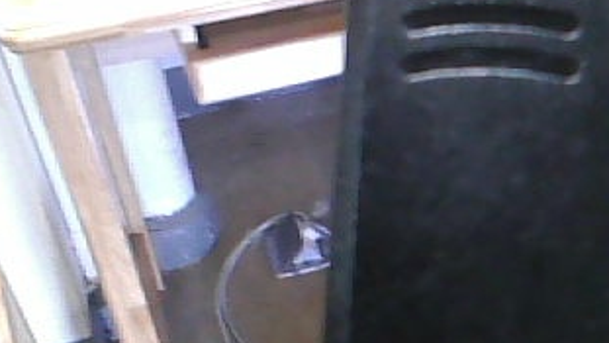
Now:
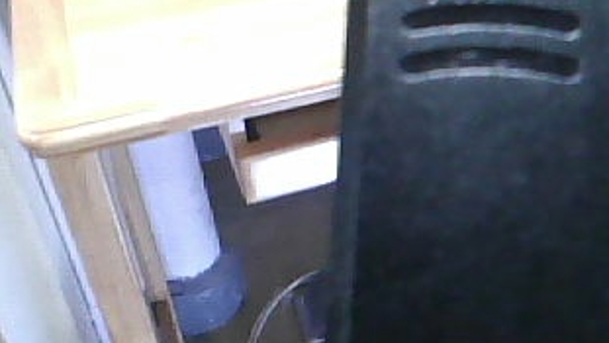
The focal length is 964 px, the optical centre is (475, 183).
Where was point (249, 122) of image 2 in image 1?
[199, 30]
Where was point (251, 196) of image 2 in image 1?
[200, 97]
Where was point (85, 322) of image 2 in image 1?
[66, 246]
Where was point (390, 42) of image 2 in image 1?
moved
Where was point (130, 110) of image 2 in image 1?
[93, 14]
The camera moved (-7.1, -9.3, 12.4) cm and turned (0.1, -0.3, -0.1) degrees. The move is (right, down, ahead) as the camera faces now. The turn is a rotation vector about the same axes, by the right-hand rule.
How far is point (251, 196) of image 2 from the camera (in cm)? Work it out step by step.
Same point in image 1: (200, 97)
Lens distortion: small
With the camera's turn undone = (200, 97) rotated by (-0.1, 0.3, 0.1) degrees = (206, 98)
Parallax in y = 98 − 196 = -98 px
Pixels from centre = 98 − 183 = -85 px
Depth = (focal length × move down − pixels from centre × move ahead) ÷ parallax = (964 × (-9.3) − (-85) × 12.4) ÷ (-98) = (-8965.2 − (-1054)) ÷ (-98) = -7911.2 ÷ (-98) = 80.7 cm
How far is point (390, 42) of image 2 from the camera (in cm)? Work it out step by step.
Same point in image 1: it moved, so can't triangulate
Depth ≈ 10.5 cm
